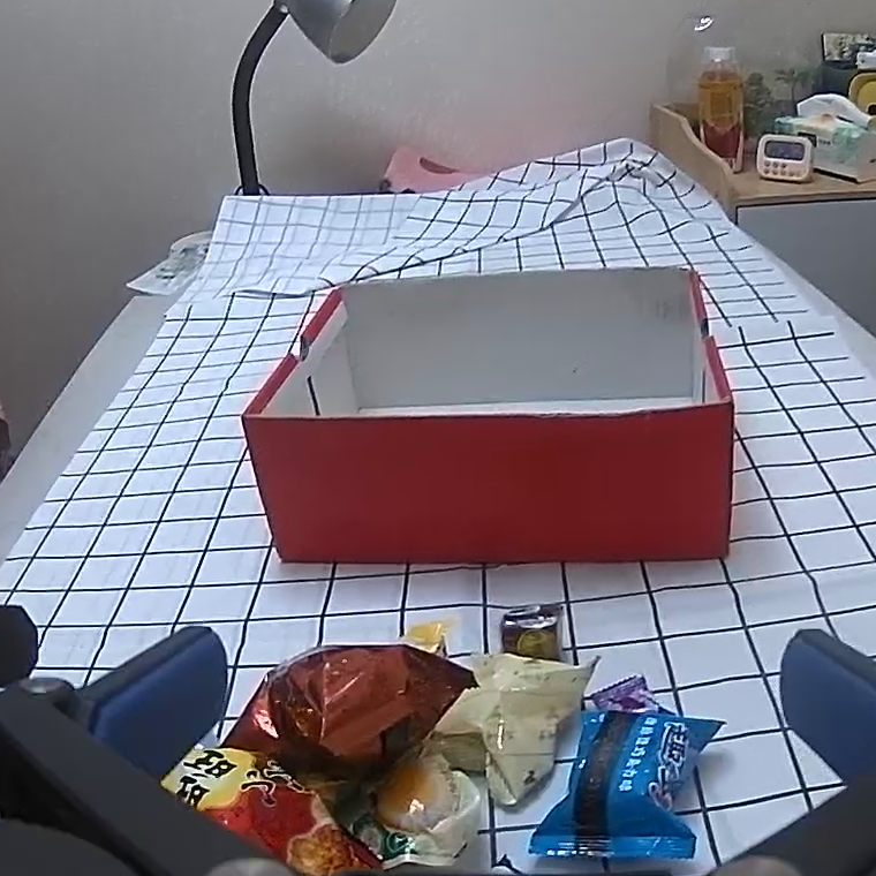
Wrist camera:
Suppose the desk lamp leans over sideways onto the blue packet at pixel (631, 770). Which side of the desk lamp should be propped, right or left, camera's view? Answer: Right.
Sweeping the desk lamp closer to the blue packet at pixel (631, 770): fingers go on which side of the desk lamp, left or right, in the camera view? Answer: Left.
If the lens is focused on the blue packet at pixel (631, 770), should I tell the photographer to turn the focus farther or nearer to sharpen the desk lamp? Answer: Farther.
